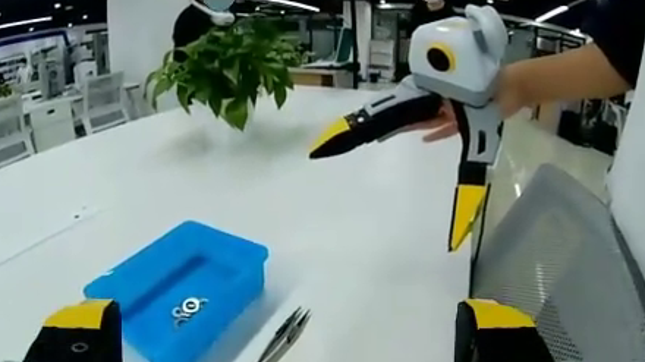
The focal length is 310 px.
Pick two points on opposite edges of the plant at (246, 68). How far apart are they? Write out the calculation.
Real size: about 33.1 cm
Edge pixels: (180, 104), (293, 44)
Size in the image = sqrt((293 - 180)^2 + (104 - 44)^2) = 128 px
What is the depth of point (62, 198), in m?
0.519
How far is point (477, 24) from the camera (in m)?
0.200
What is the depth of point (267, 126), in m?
1.003
